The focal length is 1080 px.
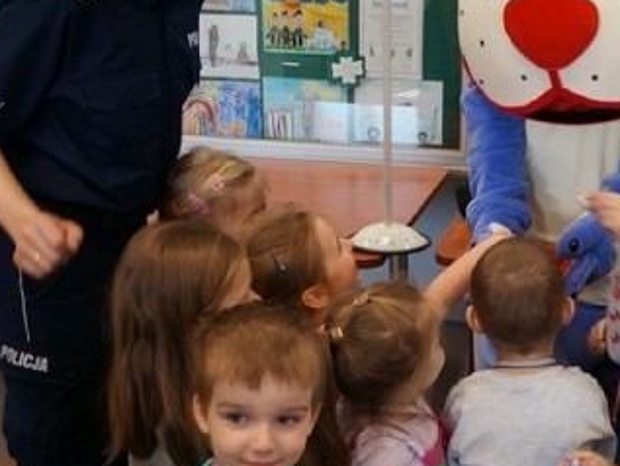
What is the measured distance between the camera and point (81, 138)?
1.80m

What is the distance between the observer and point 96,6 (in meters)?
1.75

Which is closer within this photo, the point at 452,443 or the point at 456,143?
the point at 452,443

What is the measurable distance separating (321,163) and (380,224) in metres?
0.96

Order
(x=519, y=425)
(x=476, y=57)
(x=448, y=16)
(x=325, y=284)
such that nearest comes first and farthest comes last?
(x=519, y=425), (x=325, y=284), (x=476, y=57), (x=448, y=16)

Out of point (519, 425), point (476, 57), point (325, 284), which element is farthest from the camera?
point (476, 57)

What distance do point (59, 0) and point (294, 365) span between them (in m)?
0.76

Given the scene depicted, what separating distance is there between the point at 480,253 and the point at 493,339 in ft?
0.87

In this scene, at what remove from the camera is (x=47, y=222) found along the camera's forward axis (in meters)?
1.68

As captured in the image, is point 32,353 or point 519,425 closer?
point 519,425

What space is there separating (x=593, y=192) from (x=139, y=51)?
810mm

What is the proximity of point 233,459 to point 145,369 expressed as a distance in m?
0.36

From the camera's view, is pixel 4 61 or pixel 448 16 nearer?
pixel 4 61

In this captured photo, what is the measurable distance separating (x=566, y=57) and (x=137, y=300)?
34.5 inches

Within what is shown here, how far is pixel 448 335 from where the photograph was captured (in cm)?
380

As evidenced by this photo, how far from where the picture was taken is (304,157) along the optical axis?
12.4 ft

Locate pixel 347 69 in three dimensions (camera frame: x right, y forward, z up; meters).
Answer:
(0.13, 3.70, 0.55)

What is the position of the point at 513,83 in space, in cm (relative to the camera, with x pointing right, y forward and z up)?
(38, 200, 28)

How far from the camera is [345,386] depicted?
148 cm

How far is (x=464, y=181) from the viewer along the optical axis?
353 centimetres

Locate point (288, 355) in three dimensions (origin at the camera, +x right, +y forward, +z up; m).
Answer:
(-0.02, 1.27, -0.14)

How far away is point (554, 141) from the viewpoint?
206cm

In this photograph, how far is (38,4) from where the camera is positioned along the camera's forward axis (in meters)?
1.72
